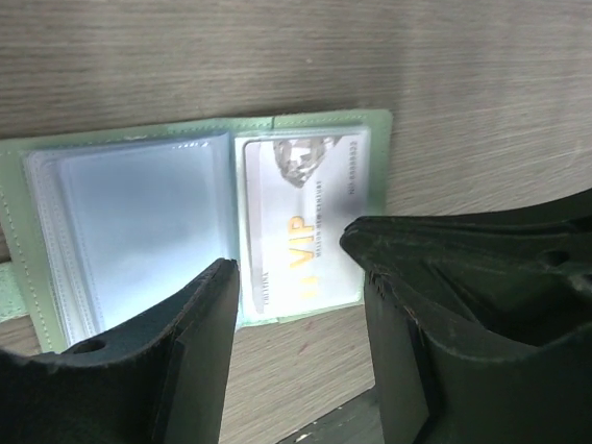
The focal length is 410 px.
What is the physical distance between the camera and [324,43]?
184 millimetres

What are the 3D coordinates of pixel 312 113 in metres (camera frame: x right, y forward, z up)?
(0.008, 0.193, 0.051)

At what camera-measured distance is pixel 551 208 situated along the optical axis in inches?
6.12

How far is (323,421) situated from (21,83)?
0.867ft

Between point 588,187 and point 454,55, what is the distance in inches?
11.57

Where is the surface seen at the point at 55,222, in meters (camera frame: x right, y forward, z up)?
(-0.086, 0.148, 0.000)

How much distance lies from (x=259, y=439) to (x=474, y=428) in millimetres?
227

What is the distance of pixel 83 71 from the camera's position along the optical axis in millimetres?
137

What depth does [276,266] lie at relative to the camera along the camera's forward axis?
0.654 ft

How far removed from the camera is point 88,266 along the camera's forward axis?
6.29 inches

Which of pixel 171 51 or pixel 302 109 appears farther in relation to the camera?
pixel 302 109

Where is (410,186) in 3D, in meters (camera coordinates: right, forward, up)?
(0.071, 0.253, 0.022)

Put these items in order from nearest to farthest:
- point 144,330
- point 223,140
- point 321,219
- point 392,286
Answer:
point 144,330
point 392,286
point 223,140
point 321,219

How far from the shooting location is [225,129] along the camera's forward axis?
0.172 metres

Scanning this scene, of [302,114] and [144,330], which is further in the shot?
[302,114]

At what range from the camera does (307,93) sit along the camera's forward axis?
188 millimetres

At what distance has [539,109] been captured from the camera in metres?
0.310

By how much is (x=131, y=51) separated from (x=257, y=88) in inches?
2.03

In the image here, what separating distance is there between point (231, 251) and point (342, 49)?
10.8cm

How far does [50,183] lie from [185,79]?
0.061 meters

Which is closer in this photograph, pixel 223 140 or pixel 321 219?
pixel 223 140

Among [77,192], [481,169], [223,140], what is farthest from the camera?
[481,169]

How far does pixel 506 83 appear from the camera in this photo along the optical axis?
0.896 feet
